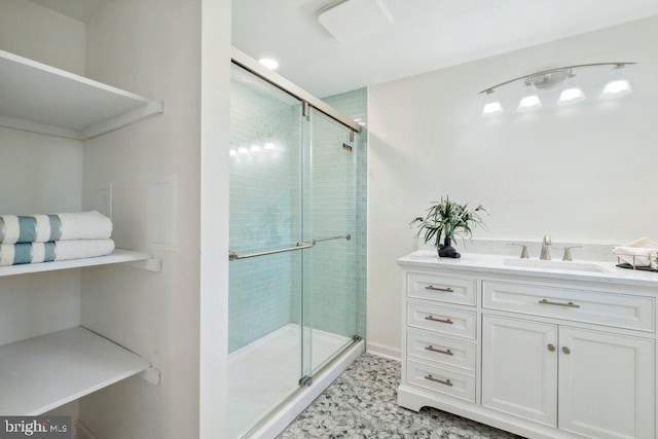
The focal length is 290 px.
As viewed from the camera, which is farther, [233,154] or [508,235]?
[508,235]

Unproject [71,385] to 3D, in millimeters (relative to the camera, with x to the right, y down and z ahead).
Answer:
(-859, 552, 961)

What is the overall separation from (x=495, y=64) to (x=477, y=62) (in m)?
0.12

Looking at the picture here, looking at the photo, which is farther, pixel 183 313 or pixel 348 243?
pixel 348 243

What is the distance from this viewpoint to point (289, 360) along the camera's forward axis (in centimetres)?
193

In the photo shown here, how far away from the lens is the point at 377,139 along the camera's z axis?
2.50m

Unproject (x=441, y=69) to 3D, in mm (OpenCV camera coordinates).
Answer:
(870, -1160, 2227)

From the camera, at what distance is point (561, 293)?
1430 millimetres

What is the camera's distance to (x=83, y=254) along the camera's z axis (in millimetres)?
971

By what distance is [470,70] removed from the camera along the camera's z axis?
213 cm

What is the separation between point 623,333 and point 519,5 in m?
1.72

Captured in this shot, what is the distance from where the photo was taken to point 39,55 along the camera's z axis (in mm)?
1311

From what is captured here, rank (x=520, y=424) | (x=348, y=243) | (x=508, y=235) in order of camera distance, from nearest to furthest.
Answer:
(x=520, y=424)
(x=508, y=235)
(x=348, y=243)

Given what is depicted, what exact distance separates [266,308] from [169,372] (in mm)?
816

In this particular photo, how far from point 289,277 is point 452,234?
1141 mm

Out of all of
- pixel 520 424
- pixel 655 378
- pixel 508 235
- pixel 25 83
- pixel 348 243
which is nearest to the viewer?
pixel 25 83

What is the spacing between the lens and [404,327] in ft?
5.99

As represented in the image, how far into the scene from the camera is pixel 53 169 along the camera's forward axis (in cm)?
137

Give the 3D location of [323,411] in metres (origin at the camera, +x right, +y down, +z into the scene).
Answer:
(-0.03, 1.18, 1.77)

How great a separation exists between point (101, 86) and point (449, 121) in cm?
211

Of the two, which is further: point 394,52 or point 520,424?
point 394,52

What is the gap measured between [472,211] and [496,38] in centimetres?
114

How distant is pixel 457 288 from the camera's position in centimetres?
167
